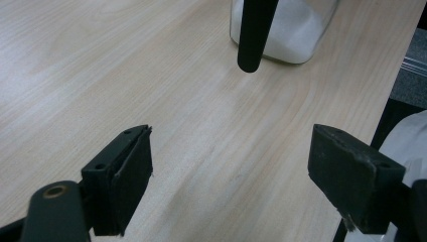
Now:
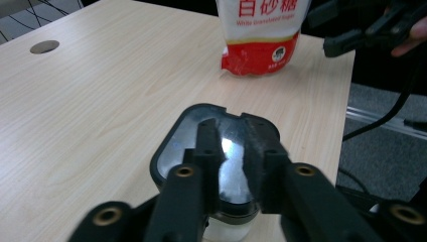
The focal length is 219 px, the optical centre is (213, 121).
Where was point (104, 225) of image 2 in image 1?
on the gripper
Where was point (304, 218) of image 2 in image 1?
on the gripper
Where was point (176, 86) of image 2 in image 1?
out of view
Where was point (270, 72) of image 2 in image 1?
out of view
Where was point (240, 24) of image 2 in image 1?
out of view
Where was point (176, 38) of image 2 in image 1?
out of view
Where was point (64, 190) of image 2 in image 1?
[120, 17]
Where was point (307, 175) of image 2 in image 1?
on the gripper
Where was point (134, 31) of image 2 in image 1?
out of view
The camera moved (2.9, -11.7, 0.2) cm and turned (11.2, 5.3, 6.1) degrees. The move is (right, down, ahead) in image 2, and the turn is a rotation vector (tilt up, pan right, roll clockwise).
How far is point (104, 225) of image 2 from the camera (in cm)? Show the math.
Match in image 1: it moves with the camera, so can't triangulate
Depth ≈ 5.5 cm
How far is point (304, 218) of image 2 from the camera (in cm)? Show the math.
Match in image 1: it moves with the camera, so can't triangulate
Depth ≈ 5.6 cm
